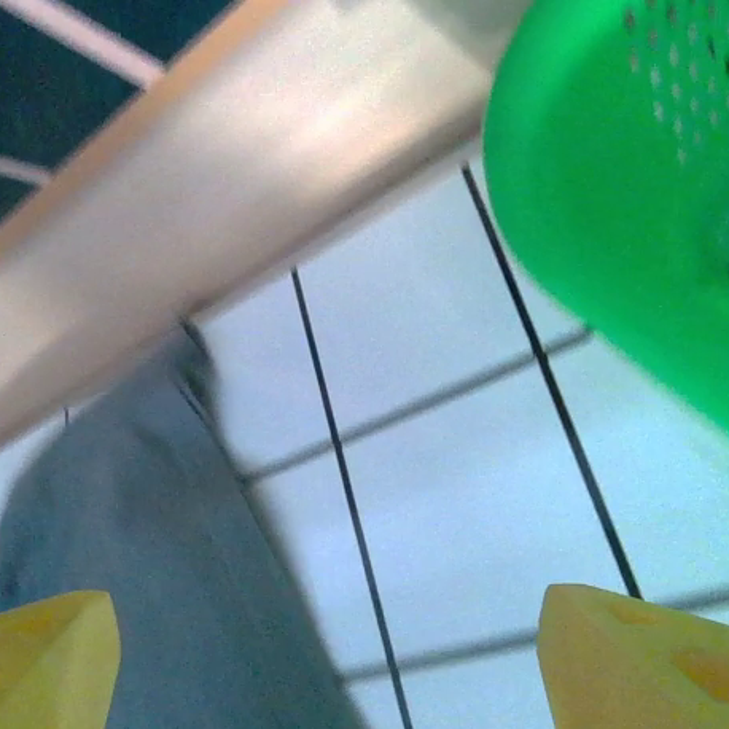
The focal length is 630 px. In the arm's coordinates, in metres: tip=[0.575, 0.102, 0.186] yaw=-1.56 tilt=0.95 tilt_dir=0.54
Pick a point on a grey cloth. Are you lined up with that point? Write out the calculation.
Grey cloth: pixel (131, 508)
Where the gripper would land, going straight down: (594, 599)
Gap right in the image ≈ -0.243 m
Gap up in the image ≈ 0.051 m
Image right, in the arm's axes = (cos(yaw), sin(yaw)) = (cos(-1.56), sin(-1.56)) = (0.011, -1.000)
Image up, in the arm's axes = (-sin(yaw), cos(yaw)) = (1.000, 0.011)
Move = gap right × image right + gap up × image up = -0.243 × (0.011, -1.000) + 0.051 × (1.000, 0.011) = (0.048, 0.244) m
New position = tip + move = (0.575, 0.102) + (0.048, 0.244) = (0.623, 0.346) m
Length of the move = √(0.048² + 0.244²) = 0.249 m
Lined up (within 0.02 m)? 0.249 ≥ 0.02, so no
